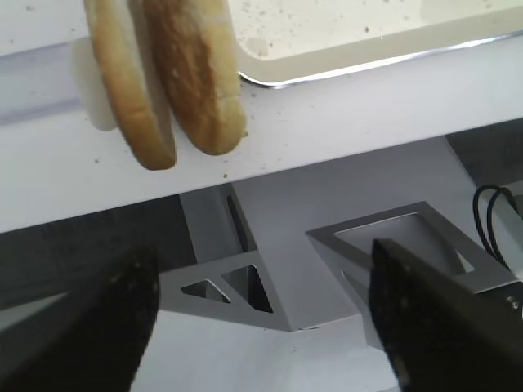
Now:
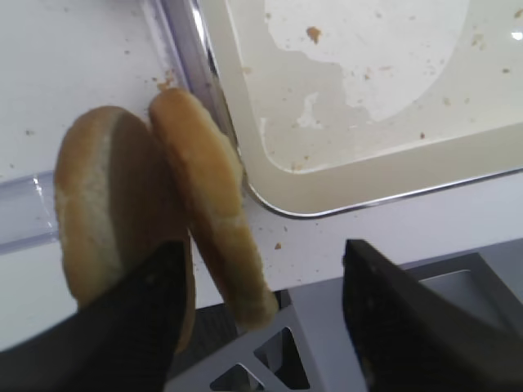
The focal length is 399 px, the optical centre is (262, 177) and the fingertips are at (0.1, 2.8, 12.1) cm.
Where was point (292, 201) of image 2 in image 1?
[261, 75]
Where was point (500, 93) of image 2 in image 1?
out of view
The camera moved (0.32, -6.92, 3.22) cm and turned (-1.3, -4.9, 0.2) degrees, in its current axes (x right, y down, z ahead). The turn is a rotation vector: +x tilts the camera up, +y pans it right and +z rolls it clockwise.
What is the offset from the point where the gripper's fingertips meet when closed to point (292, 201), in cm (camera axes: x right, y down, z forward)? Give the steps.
Match in image 1: (261, 75)
Lens distortion: small
With the camera's turn undone = (261, 75) rotated by (1.3, 4.9, -0.2) degrees = (295, 65)
Parallax in y = 65 - 201 = -136 px
Pixels from centre = 65 - 177 = -112 px
Depth = (focal length * move down - pixels from centre * move ahead) / parallax = (399 * (-6.92) - (-112) * 3.22) / (-136) = (-2761.08 - (-360.64)) / (-136) = -2400.44 / (-136) = 17.7 cm
Right of the camera = (x - centre x) * depth / focal length = (292 - 262) * 17.7 / 399 = 1.3 cm
Down from the camera = (y - centre y) * depth / focal length = (201 - 177) * 17.7 / 399 = 1.1 cm
From the fingertips = (right, down, depth) - fingertips = (1.3, 1.1, 17.7) - (0.1, 2.8, 12.1) = (1.2, -1.7, 5.6) cm
Between the fingers? no
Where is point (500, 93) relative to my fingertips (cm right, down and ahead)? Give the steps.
Match in image 1: out of view, so can't triangulate
Depth by eye ≈ 17.9 cm
Right of the camera ≈ 10.5 cm
Down from the camera ≈ -3.7 cm
From the fingertips = (right, down, depth) - fingertips = (10.5, -3.7, 17.9) - (0.1, 2.8, 12.1) = (10.4, -6.5, 5.8) cm
Between the fingers? no
